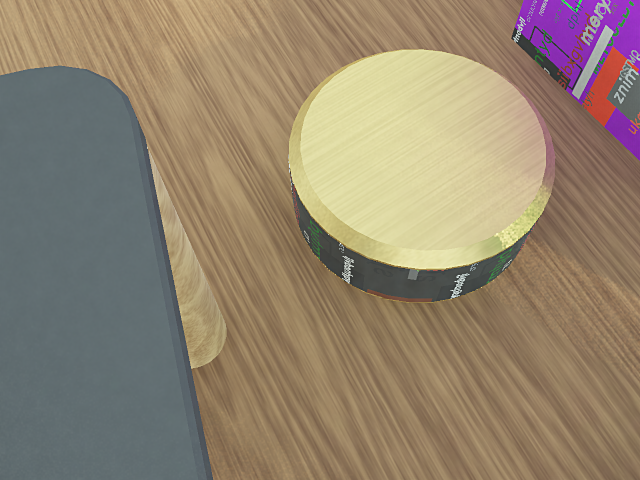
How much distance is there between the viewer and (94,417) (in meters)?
0.091

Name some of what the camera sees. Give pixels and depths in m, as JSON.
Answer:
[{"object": "can", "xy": [418, 174], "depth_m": 0.196}]

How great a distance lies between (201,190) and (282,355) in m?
0.070

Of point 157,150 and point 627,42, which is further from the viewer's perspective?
point 157,150

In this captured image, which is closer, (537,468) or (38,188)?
(38,188)

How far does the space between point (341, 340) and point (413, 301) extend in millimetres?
27

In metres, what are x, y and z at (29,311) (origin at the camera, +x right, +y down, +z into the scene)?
(-0.045, 0.011, 0.098)

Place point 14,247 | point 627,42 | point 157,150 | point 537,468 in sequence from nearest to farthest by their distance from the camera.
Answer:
1. point 14,247
2. point 537,468
3. point 627,42
4. point 157,150

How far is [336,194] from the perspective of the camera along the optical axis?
0.194 metres

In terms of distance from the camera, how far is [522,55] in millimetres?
263

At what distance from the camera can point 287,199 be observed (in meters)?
0.234

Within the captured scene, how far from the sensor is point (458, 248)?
0.606 feet

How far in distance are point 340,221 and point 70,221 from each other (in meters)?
0.097

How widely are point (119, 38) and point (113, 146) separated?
181 millimetres

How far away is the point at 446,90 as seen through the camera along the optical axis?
21.1cm

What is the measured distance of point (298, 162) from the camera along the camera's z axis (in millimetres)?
201

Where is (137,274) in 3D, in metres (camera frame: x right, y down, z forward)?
(-0.029, 0.005, 0.101)

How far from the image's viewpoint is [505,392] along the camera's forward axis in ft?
0.657
